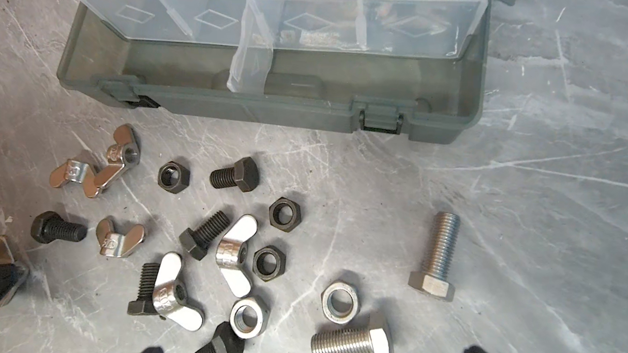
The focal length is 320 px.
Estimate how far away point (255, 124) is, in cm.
25.3
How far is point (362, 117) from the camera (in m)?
0.20
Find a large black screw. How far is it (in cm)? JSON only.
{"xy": [51, 228], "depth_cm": 25.2}
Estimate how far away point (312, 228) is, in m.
0.23
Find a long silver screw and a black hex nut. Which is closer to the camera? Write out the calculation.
Long silver screw: pixel (429, 280), depth ≈ 18.4 cm
Black hex nut: pixel (173, 178), depth ≈ 25.6 cm
Compare the depths: 18.4 < 25.6
Closer: long silver screw
